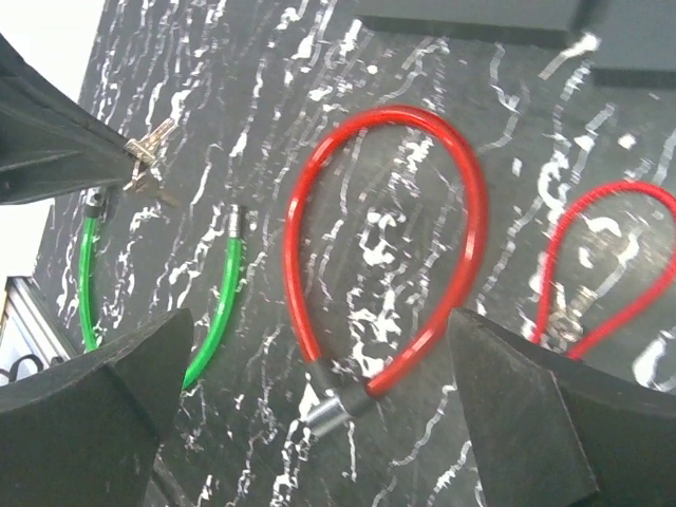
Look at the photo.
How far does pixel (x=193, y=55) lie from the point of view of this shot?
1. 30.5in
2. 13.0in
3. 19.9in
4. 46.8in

3. 19.9in

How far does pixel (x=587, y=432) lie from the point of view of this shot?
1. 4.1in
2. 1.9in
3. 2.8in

3. 2.8in

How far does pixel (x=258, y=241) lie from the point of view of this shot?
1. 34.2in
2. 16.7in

2. 16.7in

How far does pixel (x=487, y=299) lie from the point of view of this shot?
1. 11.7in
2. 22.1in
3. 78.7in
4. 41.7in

1. 11.7in

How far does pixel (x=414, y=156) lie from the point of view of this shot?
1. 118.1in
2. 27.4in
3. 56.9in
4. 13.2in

4. 13.2in

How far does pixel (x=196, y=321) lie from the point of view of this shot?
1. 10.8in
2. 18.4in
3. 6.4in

2. 18.4in

